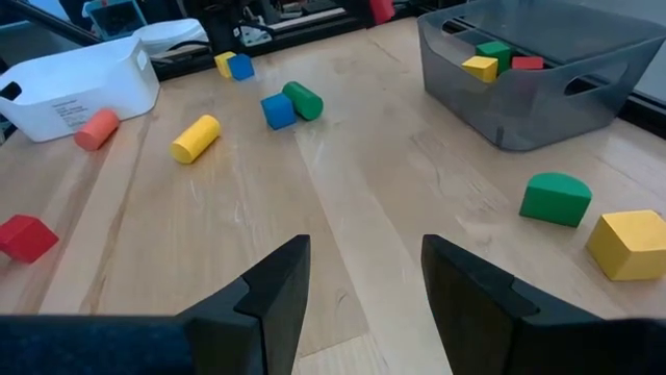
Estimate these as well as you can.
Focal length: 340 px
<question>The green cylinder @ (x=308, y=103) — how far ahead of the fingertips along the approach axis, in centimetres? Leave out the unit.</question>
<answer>32</answer>
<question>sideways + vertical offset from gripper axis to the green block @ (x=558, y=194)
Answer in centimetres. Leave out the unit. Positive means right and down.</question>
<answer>[+14, +3]</answer>
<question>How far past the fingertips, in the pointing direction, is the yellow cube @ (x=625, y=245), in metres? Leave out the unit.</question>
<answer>0.07</answer>
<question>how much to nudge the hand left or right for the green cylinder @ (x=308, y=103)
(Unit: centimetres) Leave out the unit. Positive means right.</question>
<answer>-4</answer>
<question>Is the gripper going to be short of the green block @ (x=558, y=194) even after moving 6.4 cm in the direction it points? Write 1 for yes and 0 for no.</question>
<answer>1</answer>
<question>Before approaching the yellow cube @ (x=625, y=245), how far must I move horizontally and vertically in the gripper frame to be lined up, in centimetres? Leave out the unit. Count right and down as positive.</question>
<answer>[+16, +4]</answer>
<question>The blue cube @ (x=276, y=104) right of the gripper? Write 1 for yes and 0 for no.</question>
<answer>0</answer>
